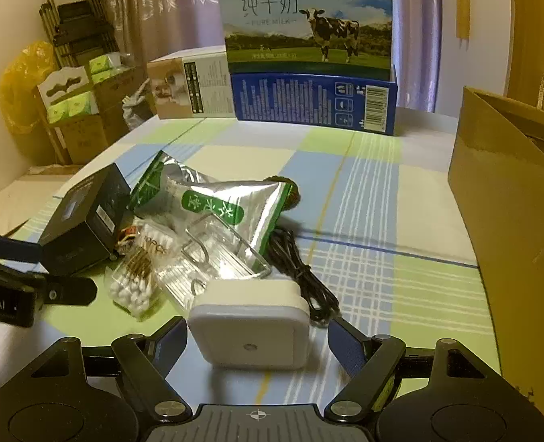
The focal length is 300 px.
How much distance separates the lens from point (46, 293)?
5.03 inches

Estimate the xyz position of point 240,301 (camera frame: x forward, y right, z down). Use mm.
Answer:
(142, -15, 39)

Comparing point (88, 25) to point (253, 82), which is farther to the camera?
point (88, 25)

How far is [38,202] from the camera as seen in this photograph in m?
0.942

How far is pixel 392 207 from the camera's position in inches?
11.97

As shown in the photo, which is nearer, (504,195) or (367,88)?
(504,195)

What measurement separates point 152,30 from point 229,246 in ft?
5.794

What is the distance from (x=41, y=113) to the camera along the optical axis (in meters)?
1.033

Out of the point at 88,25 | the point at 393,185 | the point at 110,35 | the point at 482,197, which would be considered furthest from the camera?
the point at 110,35

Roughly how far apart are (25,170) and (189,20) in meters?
1.216

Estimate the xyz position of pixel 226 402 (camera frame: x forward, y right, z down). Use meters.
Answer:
(0.158, -0.027, 0.110)

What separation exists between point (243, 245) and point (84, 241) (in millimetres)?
144

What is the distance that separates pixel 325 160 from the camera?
391 millimetres

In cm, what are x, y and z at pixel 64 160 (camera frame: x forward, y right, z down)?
(115.5, -96.5, -31.0)

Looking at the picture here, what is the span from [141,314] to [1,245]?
0.446 feet

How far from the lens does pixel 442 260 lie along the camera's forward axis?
24.1cm

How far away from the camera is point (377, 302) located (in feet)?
0.702

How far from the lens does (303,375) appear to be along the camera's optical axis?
17.1 centimetres

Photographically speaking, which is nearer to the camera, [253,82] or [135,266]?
[135,266]

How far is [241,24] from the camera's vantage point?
416mm

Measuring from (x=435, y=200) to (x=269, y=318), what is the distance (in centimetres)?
26.7

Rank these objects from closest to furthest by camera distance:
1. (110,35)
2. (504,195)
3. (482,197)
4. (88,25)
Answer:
1. (504,195)
2. (482,197)
3. (88,25)
4. (110,35)

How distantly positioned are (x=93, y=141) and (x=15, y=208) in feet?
1.531
